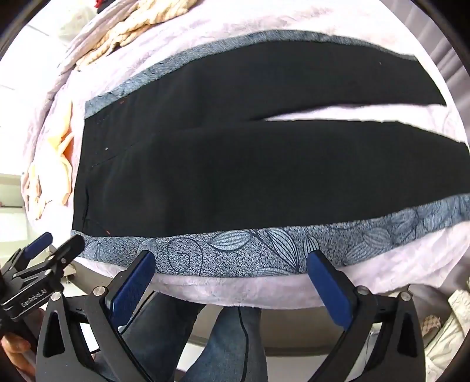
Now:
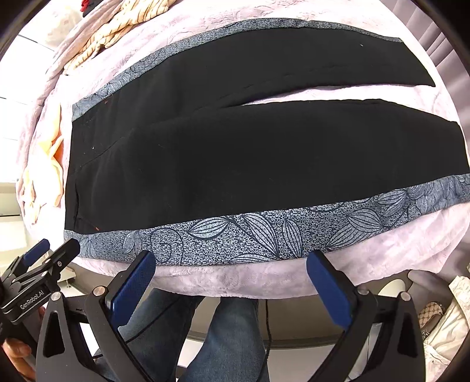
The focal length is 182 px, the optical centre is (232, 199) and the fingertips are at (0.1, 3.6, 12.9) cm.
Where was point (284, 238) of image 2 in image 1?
[304, 253]
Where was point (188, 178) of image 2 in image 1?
[211, 189]
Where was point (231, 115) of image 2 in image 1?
[260, 129]
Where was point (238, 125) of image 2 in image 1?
[266, 140]
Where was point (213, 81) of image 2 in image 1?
[237, 91]
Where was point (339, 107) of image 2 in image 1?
[360, 128]
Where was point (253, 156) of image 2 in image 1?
[278, 172]
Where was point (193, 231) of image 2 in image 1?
[214, 243]
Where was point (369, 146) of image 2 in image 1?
[386, 167]
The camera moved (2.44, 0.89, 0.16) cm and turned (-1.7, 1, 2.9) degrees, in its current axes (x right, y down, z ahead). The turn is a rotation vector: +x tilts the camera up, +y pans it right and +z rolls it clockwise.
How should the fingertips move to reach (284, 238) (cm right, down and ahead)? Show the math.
Match in image 1: (304, 253)
Lens distortion: too large to triangulate
Estimated depth ≈ 19.0 cm
Right of the camera ≈ 5.6 cm
Down from the camera ≈ 4.2 cm
Offset = (right, down, depth) − fingertips = (5.6, 4.2, 19.0) − (0.1, 3.6, 12.9) = (5.5, 0.6, 6.1) cm
If I closed now, would that point be between the fingertips? no
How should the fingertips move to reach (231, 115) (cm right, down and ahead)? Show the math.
Match in image 1: (260, 129)
Lens distortion: too large to triangulate
Estimated depth ≈ 19.2 cm
Right of the camera ≈ -0.1 cm
Down from the camera ≈ -9.7 cm
Offset = (right, down, depth) − fingertips = (-0.1, -9.7, 19.2) − (0.1, 3.6, 12.9) = (-0.2, -13.3, 6.3) cm
If I closed now, would that point be between the fingertips? no
